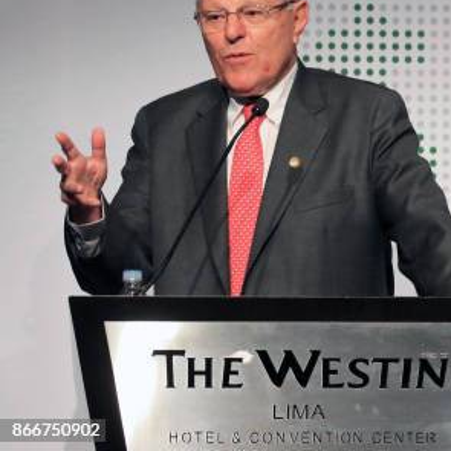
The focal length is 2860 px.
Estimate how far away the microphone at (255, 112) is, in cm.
524.2
